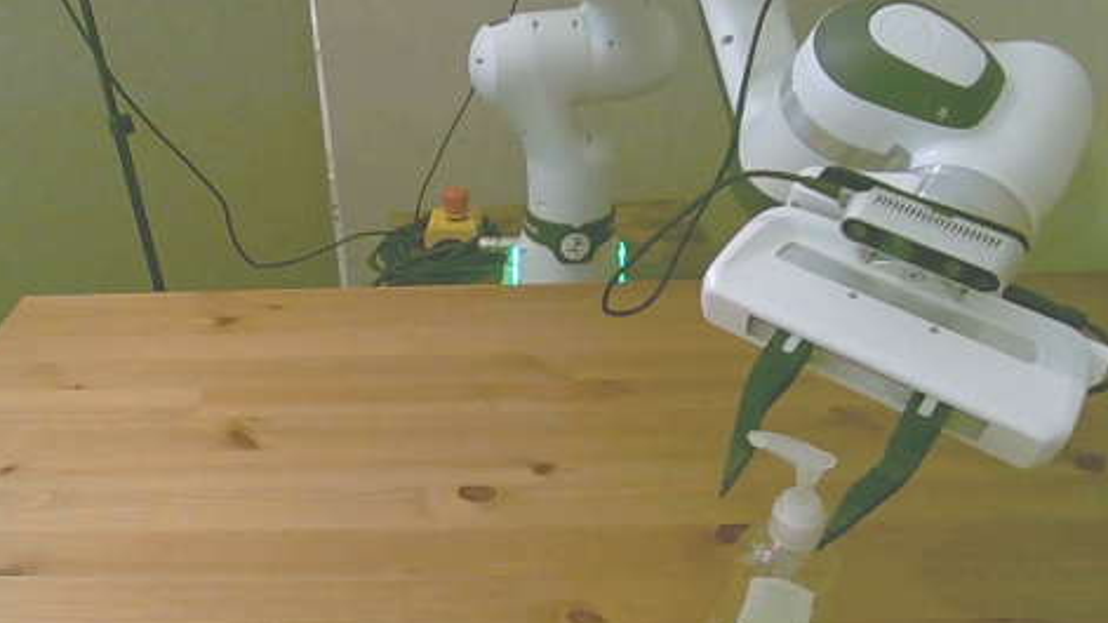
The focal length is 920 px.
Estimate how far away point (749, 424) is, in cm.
49.0
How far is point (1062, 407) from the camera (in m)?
0.46
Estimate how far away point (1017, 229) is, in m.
0.50
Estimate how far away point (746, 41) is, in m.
0.68
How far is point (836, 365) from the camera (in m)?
0.52
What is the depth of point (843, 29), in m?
0.54
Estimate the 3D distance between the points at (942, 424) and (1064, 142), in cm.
19.4
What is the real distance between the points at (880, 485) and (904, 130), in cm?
21.4
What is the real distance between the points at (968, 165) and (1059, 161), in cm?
5.7
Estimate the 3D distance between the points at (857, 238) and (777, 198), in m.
0.11
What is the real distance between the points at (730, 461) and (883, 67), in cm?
24.4
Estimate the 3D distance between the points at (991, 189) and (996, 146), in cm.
3.4
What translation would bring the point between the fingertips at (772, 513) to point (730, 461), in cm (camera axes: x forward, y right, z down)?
0.8, -1.9, -2.6
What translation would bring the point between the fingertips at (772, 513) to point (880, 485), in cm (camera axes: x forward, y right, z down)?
-1.4, 4.9, -1.6
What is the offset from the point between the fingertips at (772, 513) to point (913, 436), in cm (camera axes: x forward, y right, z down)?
-0.4, 7.0, -4.0
